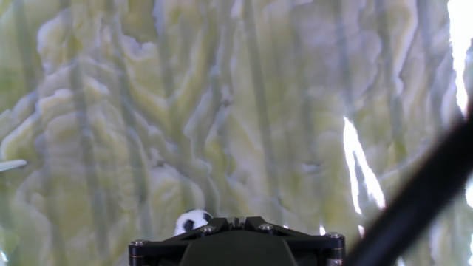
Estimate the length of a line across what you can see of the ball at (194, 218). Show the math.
True size ≈ 3.0 cm
Edge pixels: (175, 226), (209, 213)
Size in pixels = √((209 - 175)² + (226 - 213)²) = 36 px
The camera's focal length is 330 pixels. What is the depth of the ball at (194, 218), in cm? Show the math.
Depth = focal length · true size / size in pixels = 330 · 3.0 / 36 = 27.5 cm
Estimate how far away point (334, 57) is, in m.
0.30
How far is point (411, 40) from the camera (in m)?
0.31
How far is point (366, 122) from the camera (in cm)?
30.6
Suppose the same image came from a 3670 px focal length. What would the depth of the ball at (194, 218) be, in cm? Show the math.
Depth = focal length · true size / size in pixels = 3670 · 3.0 / 36 = 305.8 cm
